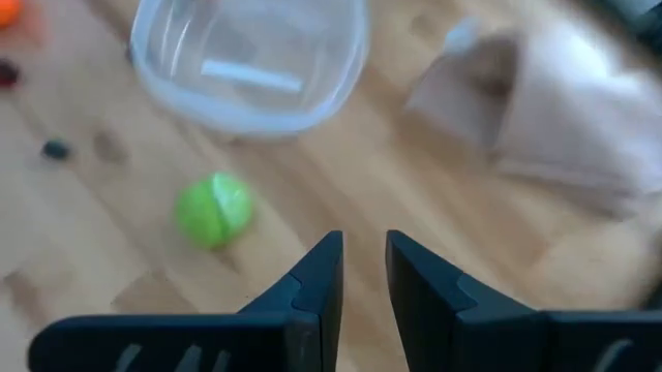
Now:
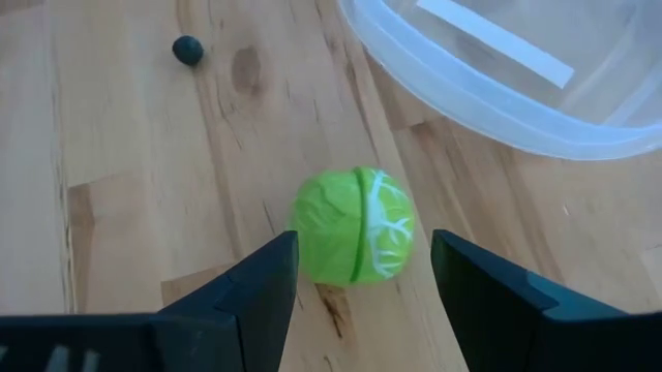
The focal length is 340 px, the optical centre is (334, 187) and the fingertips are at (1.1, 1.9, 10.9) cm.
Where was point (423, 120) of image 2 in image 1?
[234, 138]
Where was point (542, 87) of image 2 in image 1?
[289, 95]
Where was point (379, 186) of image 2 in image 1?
[217, 181]
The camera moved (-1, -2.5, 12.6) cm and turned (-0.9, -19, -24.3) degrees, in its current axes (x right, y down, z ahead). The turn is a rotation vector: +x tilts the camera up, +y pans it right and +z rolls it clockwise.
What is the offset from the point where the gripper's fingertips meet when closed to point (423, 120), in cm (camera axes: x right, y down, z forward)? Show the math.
Same point in image 1: (234, 138)
Lens distortion: small
Without the rotation = (234, 138) rotated by (0.9, 19, 24.3) degrees = (375, 122)
Shift in x = 375 − 423 = -48 px
Pixels from centre = 375 − 334 = 41 px
Depth = (focal length × move right − pixels from centre × move ahead) / shift = (340 × (-1) − 41 × 12.6) / (-48) = (-340 − 516.6) / (-48) = -856.6 / (-48) = 17.8 cm
Right of the camera = (x − centre x) × depth / focal length = (423 − 334) × 17.8 / 340 = 4.7 cm
Down from the camera = (y − centre y) × depth / focal length = (120 − 187) × 17.8 / 340 = -3.5 cm
Offset = (right, down, depth) − fingertips = (4.7, -3.5, 17.8) − (1.1, 1.9, 10.9) = (3.6, -5.4, 6.9) cm
If I closed now, would that point be between the fingertips? no
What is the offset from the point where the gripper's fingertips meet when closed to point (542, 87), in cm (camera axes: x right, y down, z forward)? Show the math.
Same point in image 1: (289, 95)
Lens distortion: small
Without the rotation = (289, 95) rotated by (0.9, 19, 24.3) degrees = (445, 100)
Shift in x = 445 − 542 = -97 px
Pixels from centre = 445 − 334 = 111 px
Depth = (focal length × move right − pixels from centre × move ahead) / shift = (340 × (-1) − 111 × 12.6) / (-97) = (-340 − 1398.6) / (-97) = -1738.6 / (-97) = 17.9 cm
Right of the camera ≈ 11.1 cm
Down from the camera ≈ -5.4 cm
Offset = (right, down, depth) − fingertips = (11.1, -5.4, 17.9) − (1.1, 1.9, 10.9) = (10.0, -7.3, 7.0) cm
If I closed now, would that point be between the fingertips? no
